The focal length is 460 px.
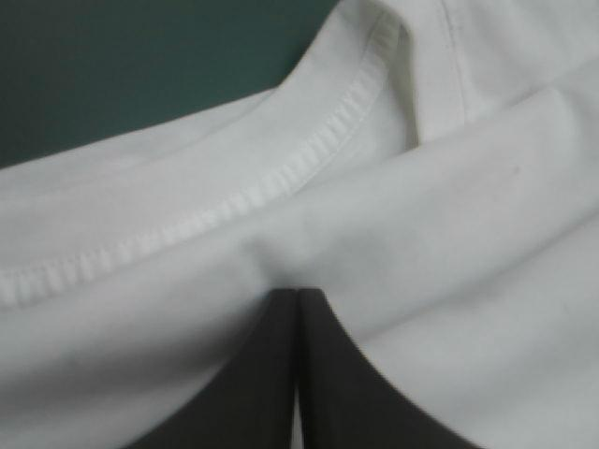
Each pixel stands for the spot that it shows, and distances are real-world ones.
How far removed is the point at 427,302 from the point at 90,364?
9.3 centimetres

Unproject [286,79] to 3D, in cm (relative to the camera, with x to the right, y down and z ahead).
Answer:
(-0.3, -3.6, 13.7)

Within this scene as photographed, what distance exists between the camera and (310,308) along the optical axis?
0.103 metres

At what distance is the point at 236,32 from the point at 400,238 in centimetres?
7.7

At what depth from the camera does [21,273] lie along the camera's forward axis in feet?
0.352

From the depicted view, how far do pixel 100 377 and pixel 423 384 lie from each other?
0.088m

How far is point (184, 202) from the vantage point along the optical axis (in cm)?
12.0

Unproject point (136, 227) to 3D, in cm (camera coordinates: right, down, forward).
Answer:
(-4.0, 0.7, 11.6)

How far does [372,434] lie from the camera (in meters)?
0.061

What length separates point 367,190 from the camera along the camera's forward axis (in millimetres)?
132

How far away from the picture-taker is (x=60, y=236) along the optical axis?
11.1 centimetres

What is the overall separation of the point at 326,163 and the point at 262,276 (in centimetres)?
3.7

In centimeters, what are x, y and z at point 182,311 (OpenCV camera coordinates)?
(-2.7, 2.7, 11.3)

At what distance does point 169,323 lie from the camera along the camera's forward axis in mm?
112

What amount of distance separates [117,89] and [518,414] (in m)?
0.152

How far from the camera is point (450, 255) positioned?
142mm

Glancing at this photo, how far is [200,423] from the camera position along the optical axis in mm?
63

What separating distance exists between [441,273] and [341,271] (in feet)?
0.110
